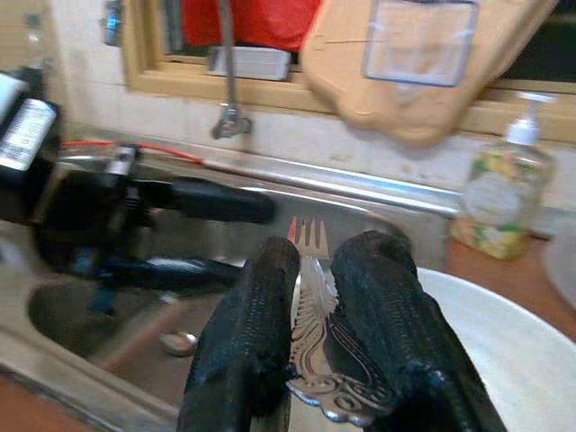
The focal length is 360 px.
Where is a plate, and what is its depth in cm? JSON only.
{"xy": [525, 360], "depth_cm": 19.4}
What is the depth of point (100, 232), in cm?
17.9
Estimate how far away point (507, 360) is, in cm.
20.0
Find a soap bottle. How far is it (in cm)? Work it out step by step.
Pixel: (510, 173)
Opposite edges: (483, 251), (538, 95)
Size in pixels = sqrt((538 - 483)^2 + (251 - 95)^2) = 165 px
Actual size ≈ 17.9 cm
Distance from the camera = focal length * actual size / size in pixels = 360 * 17.9 / 165 = 39.1 cm
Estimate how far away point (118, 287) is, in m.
0.20
